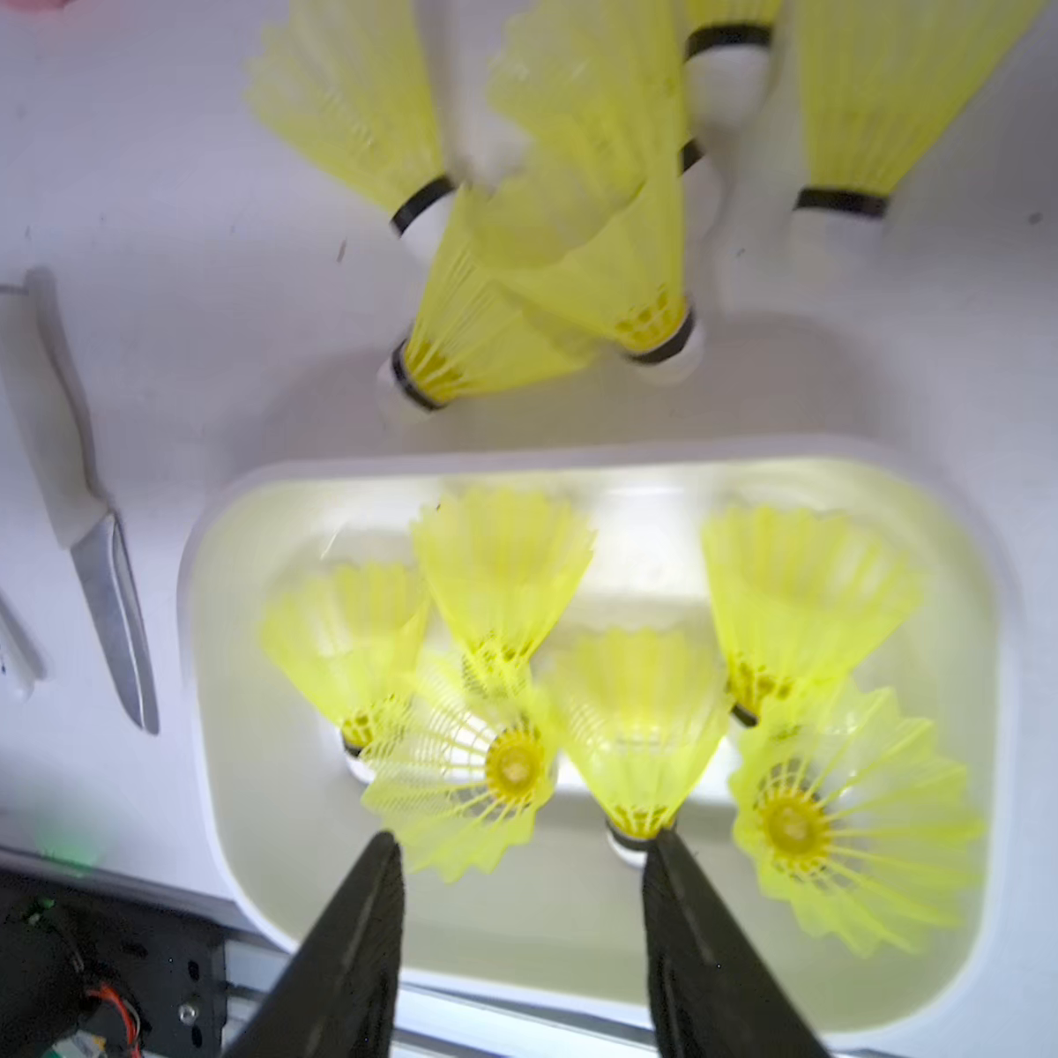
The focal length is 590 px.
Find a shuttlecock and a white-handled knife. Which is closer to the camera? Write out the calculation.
Shuttlecock: pixel (859, 824), depth ≈ 18.0 cm
White-handled knife: pixel (83, 519), depth ≈ 27.3 cm
Compare the depths: 18.0 < 27.3
Closer to the camera: shuttlecock
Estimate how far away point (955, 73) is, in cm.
16.1
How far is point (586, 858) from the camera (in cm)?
22.8
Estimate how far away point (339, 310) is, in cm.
23.8
